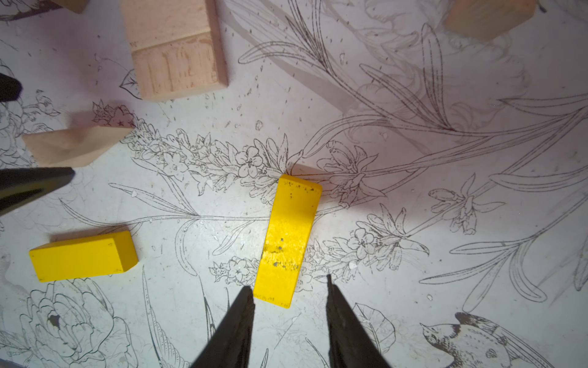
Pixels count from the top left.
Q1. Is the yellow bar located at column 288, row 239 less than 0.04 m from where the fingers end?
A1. No.

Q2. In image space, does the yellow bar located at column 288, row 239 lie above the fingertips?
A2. Yes.

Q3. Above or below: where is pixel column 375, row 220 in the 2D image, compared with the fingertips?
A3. Above.

